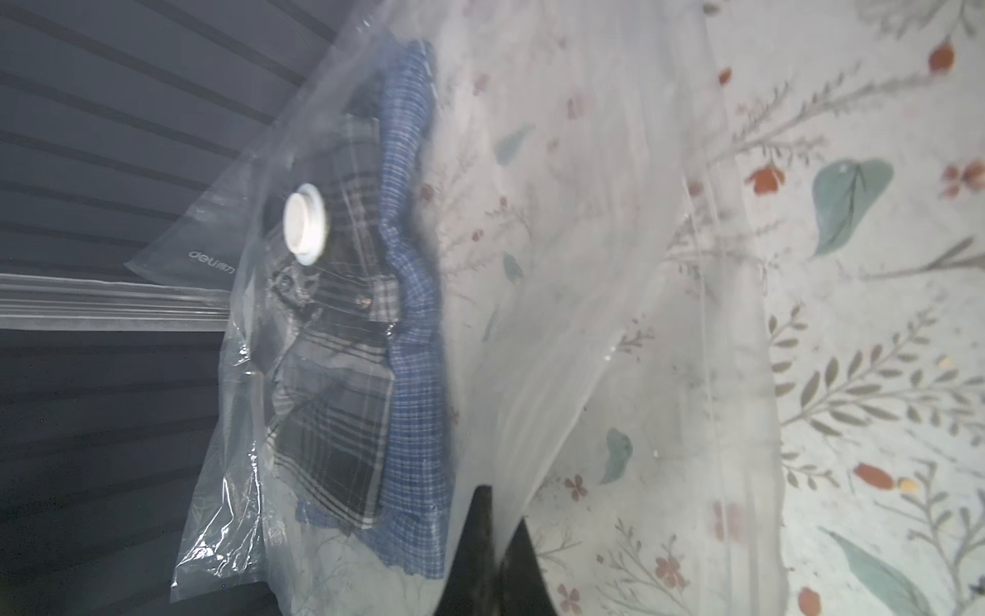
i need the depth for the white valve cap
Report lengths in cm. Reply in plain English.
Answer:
23.6 cm from the camera.
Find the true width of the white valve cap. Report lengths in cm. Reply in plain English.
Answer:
Somewhere near 3.4 cm.
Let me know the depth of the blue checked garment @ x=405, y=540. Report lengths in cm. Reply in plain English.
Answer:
The depth is 22.1 cm.
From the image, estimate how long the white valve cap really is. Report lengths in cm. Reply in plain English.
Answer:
around 5.5 cm
